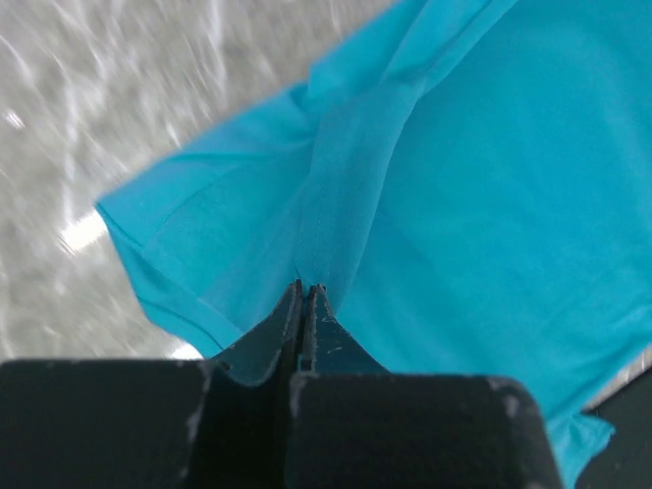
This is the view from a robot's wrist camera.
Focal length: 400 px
Of the two, point 389,309 and point 194,131, which is closest to the camera?
Point 194,131.
Find which of point 291,350 and point 311,92 lies farther from the camera.
Point 311,92.
Now determine: point 517,229 or point 226,22, which is farther from the camera?
Point 517,229.
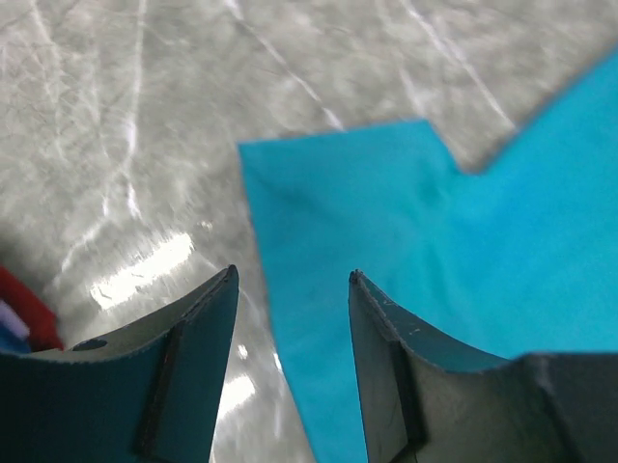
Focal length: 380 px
Of the two, point 434,367 and point 576,196, which is closest to the camera?
Point 434,367.
Find which of point 46,65 and point 399,318 lies farther from the camera.
Point 46,65.
Now determine: point 462,51 or point 151,437, which is farther from the camera?
Point 462,51.
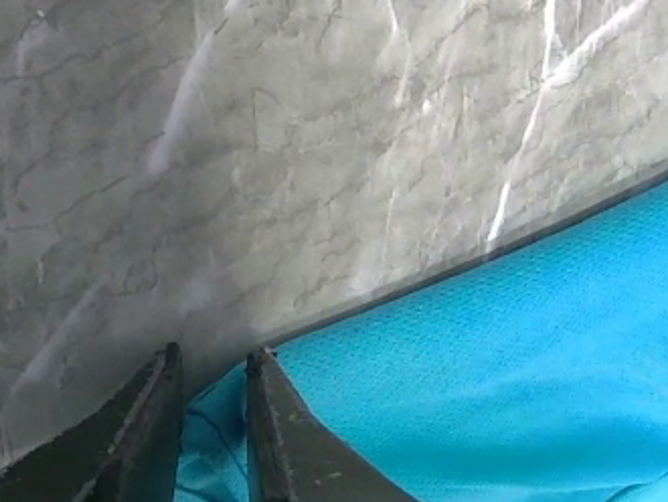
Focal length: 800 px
Of the two, point 573,191 and point 55,41, which is closest to the camera?
Point 55,41.
Find which of point 158,448 and point 256,84 lies farther from the camera.
Point 256,84.
Now determine: point 126,436 or point 430,33, which is farther from the camera?
Point 430,33.
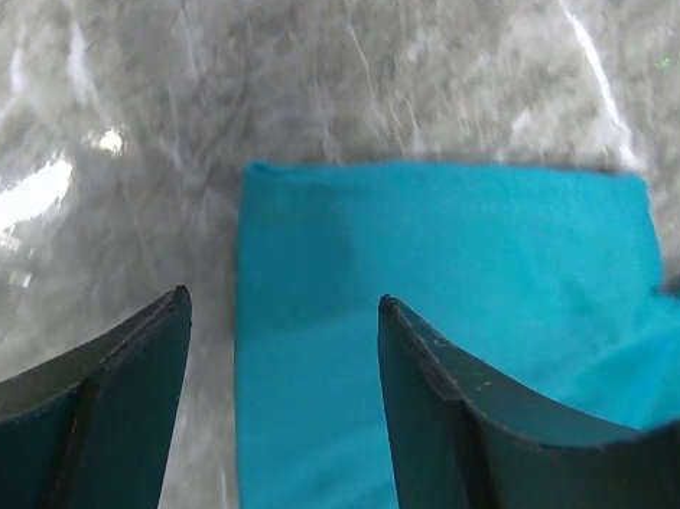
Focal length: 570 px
Of the two, point 142,365 and point 44,165, which is closest to the camera?
Point 142,365.
Find which of point 659,446 and point 253,173 lies farther from the camera.
Point 253,173.
Now determine: point 162,413 or point 269,111, which is farther from the camera?
Point 269,111.
